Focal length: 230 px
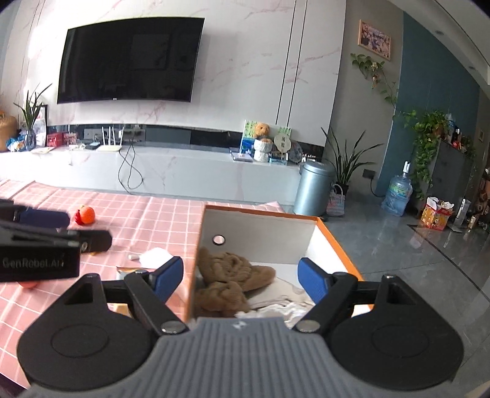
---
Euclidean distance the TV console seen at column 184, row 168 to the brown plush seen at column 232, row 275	1.37 m
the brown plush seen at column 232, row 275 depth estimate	0.33 m
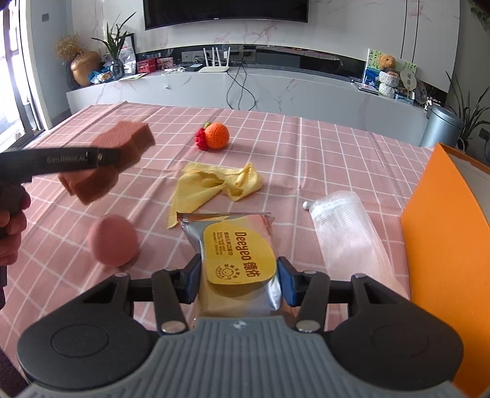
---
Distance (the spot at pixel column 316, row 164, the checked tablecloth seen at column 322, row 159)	0.02 m
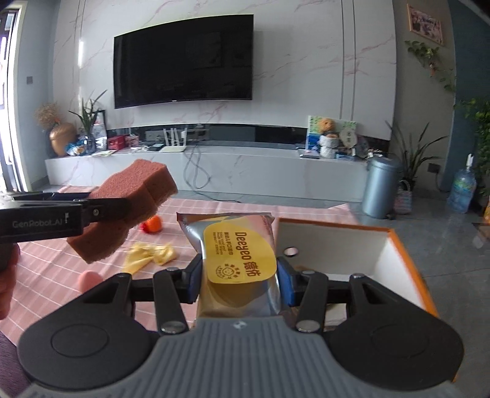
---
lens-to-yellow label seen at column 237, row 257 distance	0.14 m
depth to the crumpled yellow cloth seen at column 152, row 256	0.44 m
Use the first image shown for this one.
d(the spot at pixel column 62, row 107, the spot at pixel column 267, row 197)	2.00 m
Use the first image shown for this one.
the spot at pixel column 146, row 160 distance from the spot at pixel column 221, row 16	1.29 m
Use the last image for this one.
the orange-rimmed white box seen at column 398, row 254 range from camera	0.30 m
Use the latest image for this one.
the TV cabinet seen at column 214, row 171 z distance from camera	1.67 m
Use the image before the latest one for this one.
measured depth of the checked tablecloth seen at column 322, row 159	0.34 m
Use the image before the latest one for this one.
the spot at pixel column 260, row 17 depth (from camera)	1.10 m
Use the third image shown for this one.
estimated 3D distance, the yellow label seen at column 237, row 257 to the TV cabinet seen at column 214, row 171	1.57 m
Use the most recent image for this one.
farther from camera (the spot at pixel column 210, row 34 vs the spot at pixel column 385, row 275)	the spot at pixel column 210, row 34
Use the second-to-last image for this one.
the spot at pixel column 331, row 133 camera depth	0.42 m
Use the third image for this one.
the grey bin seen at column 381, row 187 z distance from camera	1.32 m
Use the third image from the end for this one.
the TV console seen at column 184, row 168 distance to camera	1.59 m
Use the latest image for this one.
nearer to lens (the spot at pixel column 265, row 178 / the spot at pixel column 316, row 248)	the spot at pixel column 316, row 248
